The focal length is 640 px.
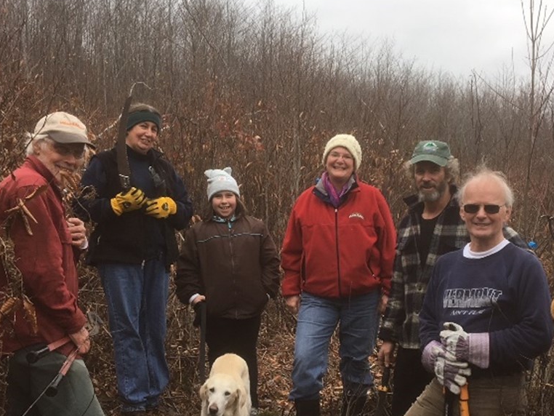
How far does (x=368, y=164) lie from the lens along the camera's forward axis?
959 cm

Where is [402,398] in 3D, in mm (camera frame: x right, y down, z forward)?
(809, 1230, 4052)

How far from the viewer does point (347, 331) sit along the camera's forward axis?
4604 millimetres

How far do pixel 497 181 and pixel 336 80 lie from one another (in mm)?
9226

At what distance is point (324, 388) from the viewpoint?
19.3ft

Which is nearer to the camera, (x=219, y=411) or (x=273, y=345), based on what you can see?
(x=219, y=411)

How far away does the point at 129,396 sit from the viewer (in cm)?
479

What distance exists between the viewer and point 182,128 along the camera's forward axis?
25.7ft

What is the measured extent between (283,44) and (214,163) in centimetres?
440

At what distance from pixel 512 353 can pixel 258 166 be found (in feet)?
18.5

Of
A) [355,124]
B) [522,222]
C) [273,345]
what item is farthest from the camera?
[355,124]

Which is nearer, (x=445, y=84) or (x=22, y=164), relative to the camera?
(x=22, y=164)

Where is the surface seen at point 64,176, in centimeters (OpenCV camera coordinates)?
(-107, -16, 330)

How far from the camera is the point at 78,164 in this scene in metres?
3.23

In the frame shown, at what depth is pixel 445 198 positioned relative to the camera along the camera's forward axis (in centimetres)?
403

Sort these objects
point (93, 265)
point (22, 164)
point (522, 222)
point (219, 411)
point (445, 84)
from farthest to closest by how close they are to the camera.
point (445, 84)
point (522, 222)
point (93, 265)
point (219, 411)
point (22, 164)

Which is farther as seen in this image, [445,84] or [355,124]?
[445,84]

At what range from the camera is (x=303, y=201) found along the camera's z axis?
4724mm

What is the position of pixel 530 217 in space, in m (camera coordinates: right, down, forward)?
(2.38, 0.09, 5.94)

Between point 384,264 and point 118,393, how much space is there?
2383 mm

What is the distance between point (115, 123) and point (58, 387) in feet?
15.6

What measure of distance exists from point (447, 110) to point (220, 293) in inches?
551

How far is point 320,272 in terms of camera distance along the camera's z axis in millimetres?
4529
